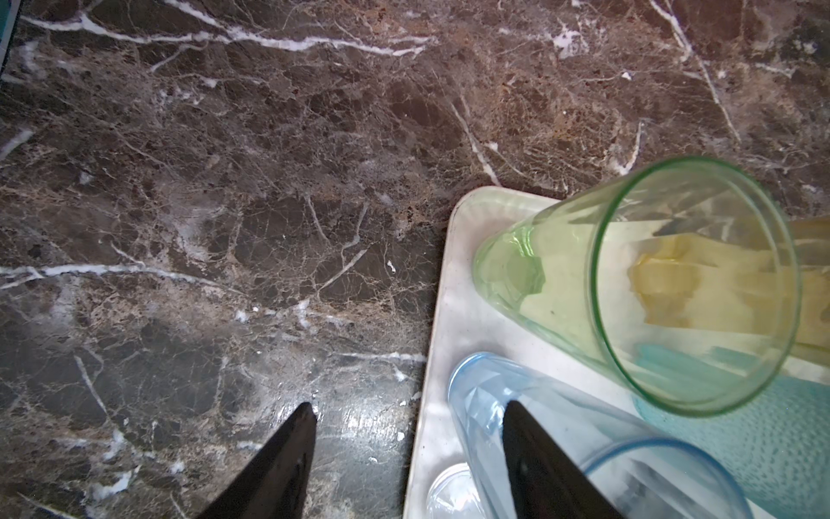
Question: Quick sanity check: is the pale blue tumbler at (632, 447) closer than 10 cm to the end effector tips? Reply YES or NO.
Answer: YES.

